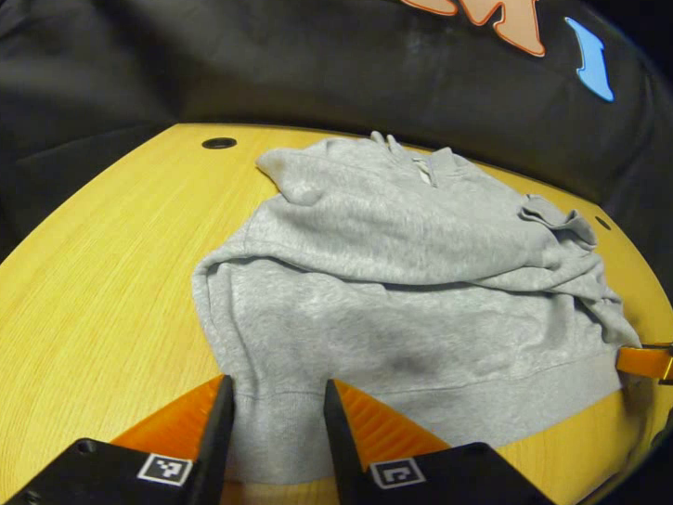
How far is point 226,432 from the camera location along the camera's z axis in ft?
0.304

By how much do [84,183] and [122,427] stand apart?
57.0 centimetres

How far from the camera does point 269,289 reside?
17.4cm

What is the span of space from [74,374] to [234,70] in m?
0.515

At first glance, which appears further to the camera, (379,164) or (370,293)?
(379,164)

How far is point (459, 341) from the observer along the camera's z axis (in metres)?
0.166

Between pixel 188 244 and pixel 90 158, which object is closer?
pixel 188 244

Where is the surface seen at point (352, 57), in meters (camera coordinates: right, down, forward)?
(0.045, -0.365, 0.392)

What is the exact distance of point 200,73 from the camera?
1.249 feet

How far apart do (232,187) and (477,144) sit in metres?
0.493

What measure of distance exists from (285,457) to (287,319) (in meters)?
0.085

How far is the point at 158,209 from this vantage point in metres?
0.250

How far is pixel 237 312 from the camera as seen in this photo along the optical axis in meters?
0.159

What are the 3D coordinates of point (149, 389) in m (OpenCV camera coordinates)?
(-0.097, 0.085, 0.121)

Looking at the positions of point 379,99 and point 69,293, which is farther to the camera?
point 379,99

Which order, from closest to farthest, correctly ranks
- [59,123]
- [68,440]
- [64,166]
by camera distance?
[68,440], [59,123], [64,166]

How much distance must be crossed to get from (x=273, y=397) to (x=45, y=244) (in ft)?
0.885

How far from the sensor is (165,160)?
13.51 inches

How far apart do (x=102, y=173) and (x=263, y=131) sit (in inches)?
11.06

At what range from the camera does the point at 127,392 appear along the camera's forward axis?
115 mm

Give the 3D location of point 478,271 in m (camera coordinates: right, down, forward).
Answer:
(0.110, 0.015, 0.210)

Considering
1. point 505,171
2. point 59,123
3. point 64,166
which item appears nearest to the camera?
point 59,123

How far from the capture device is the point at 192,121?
468 mm
